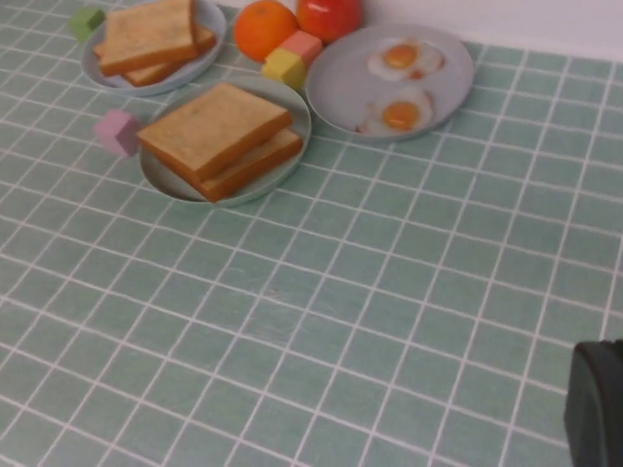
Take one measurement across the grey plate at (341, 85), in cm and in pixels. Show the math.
Real size ~ 18.7 cm
Edges: (306, 82), (472, 82)
Apparent size = 472 - 306 = 166 px
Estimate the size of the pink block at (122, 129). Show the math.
Real size ~ 4.7 cm
Edges: (106, 148), (134, 118)
Apparent size = sqrt((134 - 106)**2 + (148 - 118)**2) = 41 px
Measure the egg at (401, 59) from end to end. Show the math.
Real size ~ 9.0 cm
Edges: (367, 59), (444, 59)
Apparent size = 444 - 367 = 77 px
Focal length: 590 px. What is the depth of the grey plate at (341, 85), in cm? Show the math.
Depth = focal length * real size / apparent size = 590 * 18.7 / 166 = 66.5 cm
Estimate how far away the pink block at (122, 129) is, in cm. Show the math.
Depth = focal length * real size / apparent size = 590 * 4.7 / 41 = 67.6 cm
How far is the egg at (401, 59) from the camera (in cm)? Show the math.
Depth = focal length * real size / apparent size = 590 * 9.0 / 77 = 69.0 cm
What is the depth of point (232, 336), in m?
0.518
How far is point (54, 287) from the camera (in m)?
0.576
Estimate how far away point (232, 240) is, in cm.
58.0
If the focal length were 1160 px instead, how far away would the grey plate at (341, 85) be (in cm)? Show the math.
Depth = focal length * real size / apparent size = 1160 * 18.7 / 166 = 130.7 cm
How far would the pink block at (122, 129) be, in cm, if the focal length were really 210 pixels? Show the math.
Depth = focal length * real size / apparent size = 210 * 4.7 / 41 = 24.1 cm
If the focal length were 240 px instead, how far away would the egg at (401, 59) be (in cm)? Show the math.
Depth = focal length * real size / apparent size = 240 * 9.0 / 77 = 28.1 cm
